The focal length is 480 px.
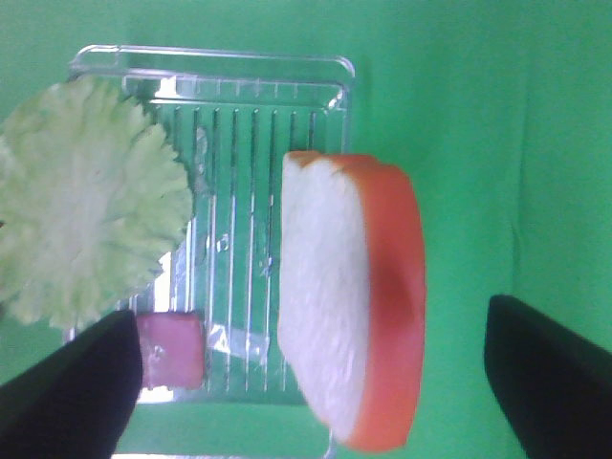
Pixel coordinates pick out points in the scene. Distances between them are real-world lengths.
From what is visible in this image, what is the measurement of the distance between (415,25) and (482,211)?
115 mm

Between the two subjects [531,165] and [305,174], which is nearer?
[305,174]

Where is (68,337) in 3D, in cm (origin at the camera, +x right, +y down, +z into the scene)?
(-13.5, 7.0, 27.3)

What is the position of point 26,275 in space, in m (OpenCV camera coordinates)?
(-0.115, 0.026, 0.198)

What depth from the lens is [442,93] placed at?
279mm

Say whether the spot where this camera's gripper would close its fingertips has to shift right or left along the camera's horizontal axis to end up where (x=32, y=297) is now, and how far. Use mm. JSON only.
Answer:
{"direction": "left", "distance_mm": 114}

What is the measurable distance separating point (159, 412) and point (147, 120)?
172 mm

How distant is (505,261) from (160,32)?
9.47 inches

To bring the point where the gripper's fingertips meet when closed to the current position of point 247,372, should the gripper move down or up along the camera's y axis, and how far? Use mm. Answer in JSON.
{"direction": "down", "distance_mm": 63}

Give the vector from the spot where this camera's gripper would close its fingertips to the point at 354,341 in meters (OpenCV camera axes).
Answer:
(0.016, 0.011, 0.036)

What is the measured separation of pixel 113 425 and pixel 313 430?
0.700ft

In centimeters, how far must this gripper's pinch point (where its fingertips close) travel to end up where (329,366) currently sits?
6.1

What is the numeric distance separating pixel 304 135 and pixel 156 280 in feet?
0.393

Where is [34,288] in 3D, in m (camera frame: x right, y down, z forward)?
(-0.114, 0.032, 0.203)

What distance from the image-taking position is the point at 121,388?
108 millimetres

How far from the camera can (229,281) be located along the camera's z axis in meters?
0.281

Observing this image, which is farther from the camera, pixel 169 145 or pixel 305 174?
pixel 169 145

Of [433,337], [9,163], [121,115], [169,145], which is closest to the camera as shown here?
[9,163]

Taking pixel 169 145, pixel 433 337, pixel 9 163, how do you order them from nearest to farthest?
pixel 9 163 < pixel 169 145 < pixel 433 337

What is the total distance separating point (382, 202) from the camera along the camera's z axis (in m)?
0.152

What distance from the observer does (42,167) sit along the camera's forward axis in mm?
202

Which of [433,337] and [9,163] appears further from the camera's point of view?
[433,337]

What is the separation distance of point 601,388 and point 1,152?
0.668 ft

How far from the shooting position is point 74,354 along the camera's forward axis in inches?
3.72

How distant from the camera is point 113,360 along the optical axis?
0.341ft

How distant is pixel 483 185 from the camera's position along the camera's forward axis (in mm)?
285

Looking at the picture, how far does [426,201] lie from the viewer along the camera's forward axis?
28.4cm
